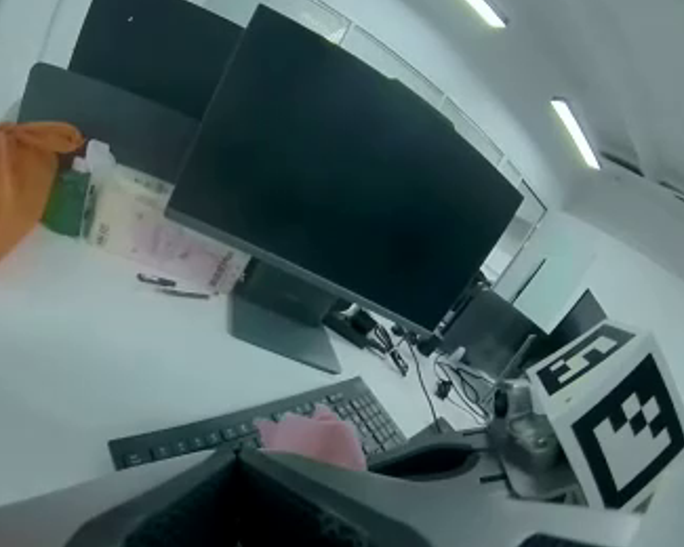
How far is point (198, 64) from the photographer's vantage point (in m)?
0.52

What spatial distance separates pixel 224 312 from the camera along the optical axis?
0.50 meters

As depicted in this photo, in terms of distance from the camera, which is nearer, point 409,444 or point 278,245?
point 409,444

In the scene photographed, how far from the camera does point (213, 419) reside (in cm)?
26.9

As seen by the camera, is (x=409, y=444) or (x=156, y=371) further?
(x=156, y=371)

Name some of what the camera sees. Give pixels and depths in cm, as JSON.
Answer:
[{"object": "pink cloth", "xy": [312, 436], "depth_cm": 16.9}, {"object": "dark monitor", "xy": [365, 188], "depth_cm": 48.7}, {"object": "black keyboard", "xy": [247, 436], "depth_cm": 28.1}]

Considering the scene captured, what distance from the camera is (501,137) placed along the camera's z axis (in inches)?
149.57

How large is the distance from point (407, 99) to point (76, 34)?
121.8 cm

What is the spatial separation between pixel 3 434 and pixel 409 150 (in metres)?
0.58

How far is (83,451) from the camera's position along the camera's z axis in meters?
0.17

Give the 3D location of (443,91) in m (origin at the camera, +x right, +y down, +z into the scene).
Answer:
(1.126, -1.863, 3.248)

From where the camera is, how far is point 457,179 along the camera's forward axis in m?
0.53

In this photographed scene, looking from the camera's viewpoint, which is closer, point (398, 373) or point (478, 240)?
point (478, 240)

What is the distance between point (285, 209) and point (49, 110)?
0.44 m

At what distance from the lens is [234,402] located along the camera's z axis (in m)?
0.34

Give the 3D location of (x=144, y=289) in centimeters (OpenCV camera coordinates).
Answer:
(-29.1, 2.0, 41.2)

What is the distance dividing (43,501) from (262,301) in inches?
21.42

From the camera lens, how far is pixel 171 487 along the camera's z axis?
2.55 inches
